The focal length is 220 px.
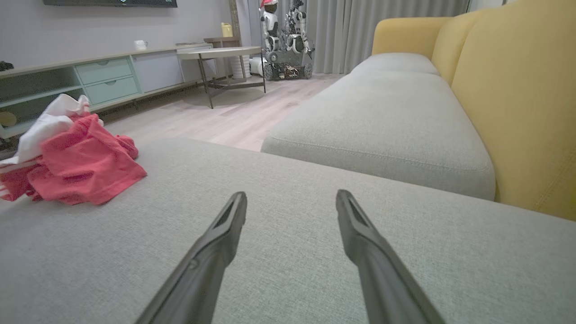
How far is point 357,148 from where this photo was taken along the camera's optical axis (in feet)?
1.69

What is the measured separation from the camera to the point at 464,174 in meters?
0.44

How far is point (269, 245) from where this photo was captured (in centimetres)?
22.9

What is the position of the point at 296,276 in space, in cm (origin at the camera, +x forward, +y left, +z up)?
(19.8, -0.8, -8.7)

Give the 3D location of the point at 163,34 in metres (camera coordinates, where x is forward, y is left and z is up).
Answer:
(2.384, 1.380, 1.608)

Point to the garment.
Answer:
[81, 167]

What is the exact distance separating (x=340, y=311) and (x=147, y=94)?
8.197ft

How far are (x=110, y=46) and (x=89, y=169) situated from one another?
2.47 metres

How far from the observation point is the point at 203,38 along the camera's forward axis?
287.0 cm

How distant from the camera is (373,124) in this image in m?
0.56

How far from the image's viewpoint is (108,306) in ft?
0.62

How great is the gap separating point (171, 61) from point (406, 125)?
245.5 centimetres

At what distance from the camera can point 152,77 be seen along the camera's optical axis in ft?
6.78

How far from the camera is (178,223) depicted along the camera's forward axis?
0.27 meters

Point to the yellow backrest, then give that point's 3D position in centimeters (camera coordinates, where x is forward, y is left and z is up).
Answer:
[518, 89], at (47.0, -51.5, 20.3)

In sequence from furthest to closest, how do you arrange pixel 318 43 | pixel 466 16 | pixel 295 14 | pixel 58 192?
pixel 318 43 > pixel 295 14 > pixel 466 16 > pixel 58 192

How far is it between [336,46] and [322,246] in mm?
3768

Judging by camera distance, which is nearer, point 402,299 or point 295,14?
point 402,299

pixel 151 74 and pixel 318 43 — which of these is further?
pixel 318 43
